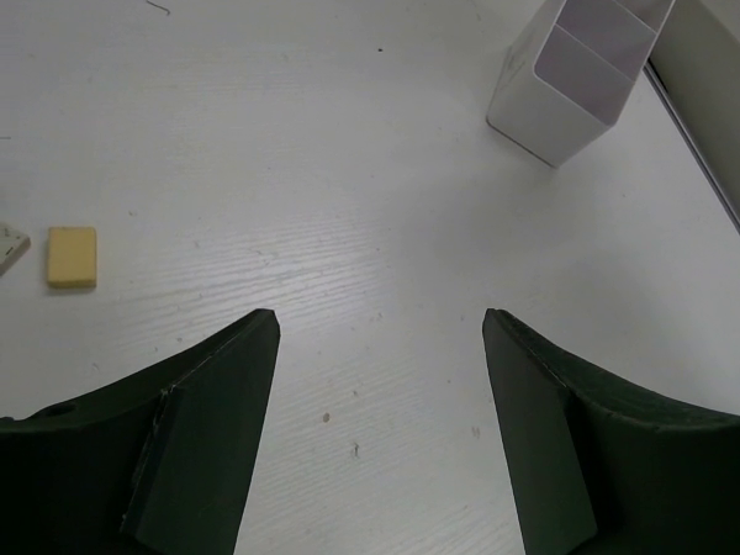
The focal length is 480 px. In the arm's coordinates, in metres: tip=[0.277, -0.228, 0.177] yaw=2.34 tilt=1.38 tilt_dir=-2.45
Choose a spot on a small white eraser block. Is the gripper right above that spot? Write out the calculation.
Small white eraser block: pixel (15, 241)
Spot straight below the gripper: (272, 411)
Offset right in the picture ~ -0.148 m
Offset up in the picture ~ 0.073 m
Picture right, in the arm's axes = (cos(yaw), sin(yaw)) = (cos(2.34), sin(2.34)) = (-0.696, 0.718)
Picture up, in the arm's axes = (-sin(yaw), cos(yaw)) = (-0.718, -0.696)
Move = offset right * picture right + offset up * picture up = -0.148 * (-0.696, 0.718) + 0.073 * (-0.718, -0.696) = (0.051, -0.157) m
Target = tip + move = (0.277, -0.228) + (0.051, -0.157) = (0.328, -0.385) m
Length of the move = sqrt(0.051**2 + (-0.157)**2) = 0.165 m
Lined up (within 0.02 m)? 0.165 >= 0.02, so no
